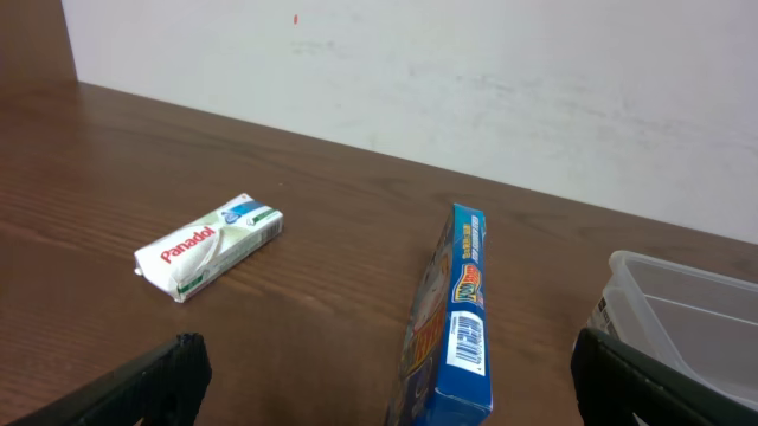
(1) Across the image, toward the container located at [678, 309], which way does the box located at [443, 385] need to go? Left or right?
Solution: right
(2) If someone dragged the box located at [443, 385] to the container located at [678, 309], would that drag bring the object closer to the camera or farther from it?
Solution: farther
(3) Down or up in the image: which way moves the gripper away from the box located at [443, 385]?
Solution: up
